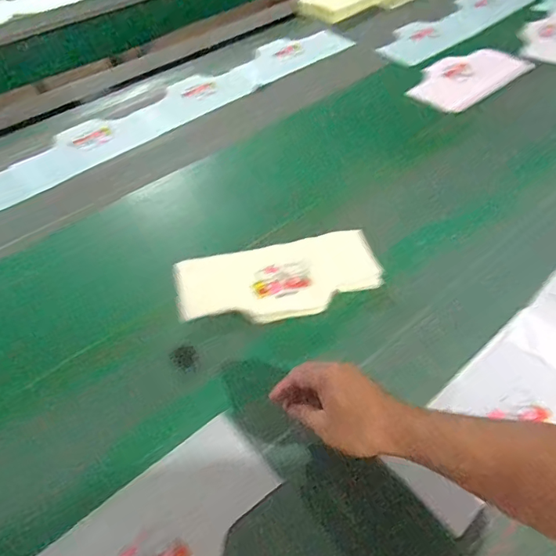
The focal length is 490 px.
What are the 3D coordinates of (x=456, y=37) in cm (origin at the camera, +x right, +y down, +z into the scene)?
(50.4, -67.9, 136.7)

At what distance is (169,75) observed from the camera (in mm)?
1248

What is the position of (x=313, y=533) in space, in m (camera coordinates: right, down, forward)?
(0.038, 0.273, 0.517)

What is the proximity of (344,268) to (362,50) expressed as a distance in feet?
2.867

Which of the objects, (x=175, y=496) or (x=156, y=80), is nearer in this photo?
(x=175, y=496)

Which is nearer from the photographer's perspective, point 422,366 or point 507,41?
point 422,366

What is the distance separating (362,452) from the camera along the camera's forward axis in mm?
462

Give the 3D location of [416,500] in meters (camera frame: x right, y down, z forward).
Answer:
(0.149, 0.239, 0.522)

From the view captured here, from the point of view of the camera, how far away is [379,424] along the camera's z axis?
17.65 inches

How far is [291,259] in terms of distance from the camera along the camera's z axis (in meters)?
0.737

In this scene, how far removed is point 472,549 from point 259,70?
1082mm

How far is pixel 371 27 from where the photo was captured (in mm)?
1322

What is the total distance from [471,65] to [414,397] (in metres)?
0.818

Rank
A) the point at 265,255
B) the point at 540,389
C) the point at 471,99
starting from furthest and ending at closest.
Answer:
1. the point at 471,99
2. the point at 265,255
3. the point at 540,389

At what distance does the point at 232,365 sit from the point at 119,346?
378 millimetres

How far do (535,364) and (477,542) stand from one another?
9.26 inches

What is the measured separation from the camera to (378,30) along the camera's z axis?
1336 millimetres

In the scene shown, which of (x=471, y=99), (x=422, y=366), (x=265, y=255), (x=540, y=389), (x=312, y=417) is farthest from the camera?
(x=471, y=99)

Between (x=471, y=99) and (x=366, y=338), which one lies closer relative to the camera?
(x=366, y=338)

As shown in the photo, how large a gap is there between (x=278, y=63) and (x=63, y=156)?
568 millimetres

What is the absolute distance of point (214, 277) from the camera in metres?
0.722

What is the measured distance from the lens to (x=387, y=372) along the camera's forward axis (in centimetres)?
66.6

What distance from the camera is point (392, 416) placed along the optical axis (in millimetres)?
443
